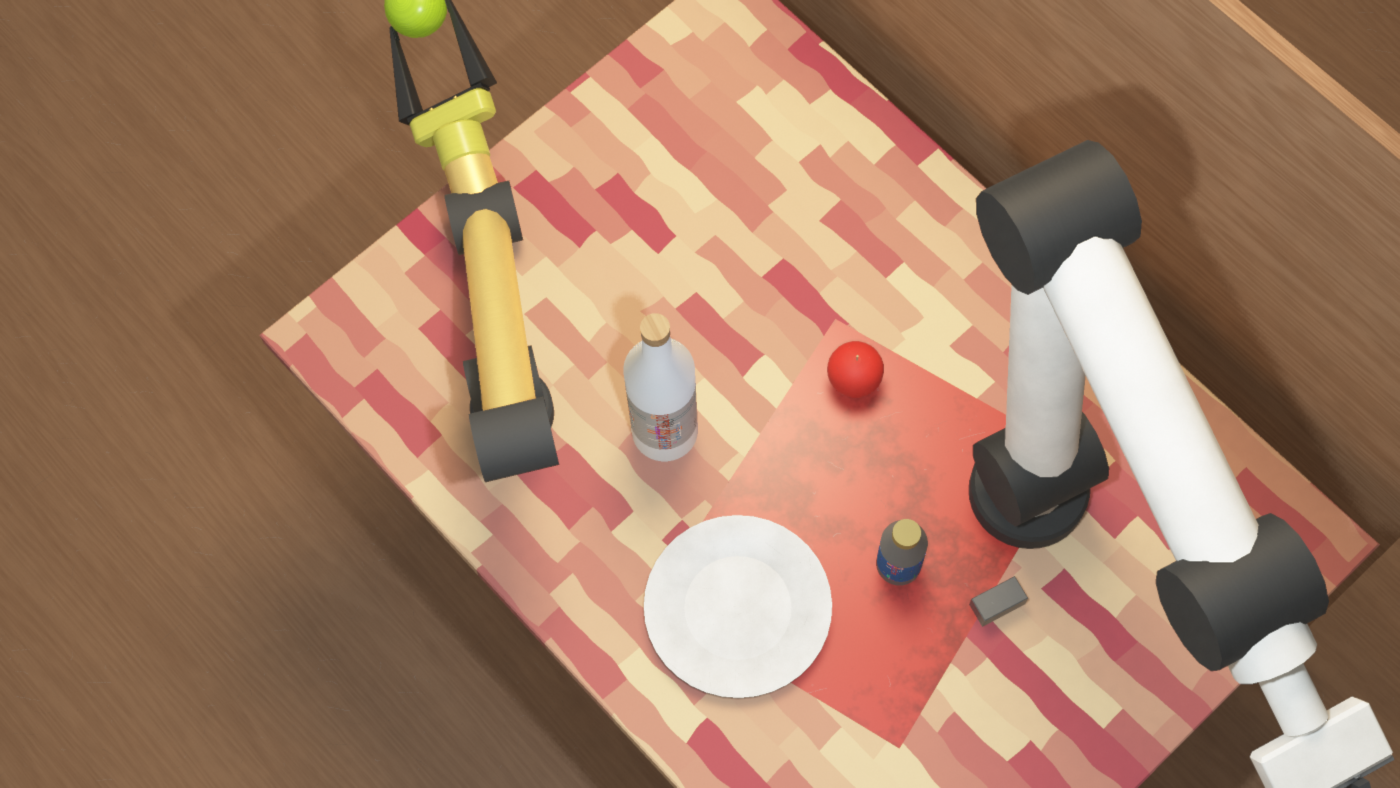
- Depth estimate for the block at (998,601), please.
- 2.23 meters.
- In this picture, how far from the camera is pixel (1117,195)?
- 1.78 meters.
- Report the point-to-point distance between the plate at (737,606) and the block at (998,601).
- 0.29 meters.
